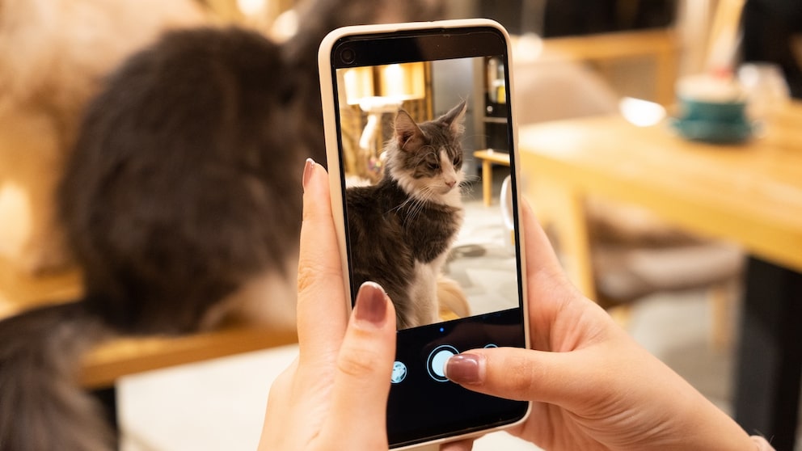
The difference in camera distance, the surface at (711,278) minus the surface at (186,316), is 47 cm.
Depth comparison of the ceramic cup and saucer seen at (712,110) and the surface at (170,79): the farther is the ceramic cup and saucer seen at (712,110).
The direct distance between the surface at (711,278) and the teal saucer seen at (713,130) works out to 29 cm.
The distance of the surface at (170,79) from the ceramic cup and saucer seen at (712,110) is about 97 cm.
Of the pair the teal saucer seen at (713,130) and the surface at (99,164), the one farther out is the teal saucer seen at (713,130).
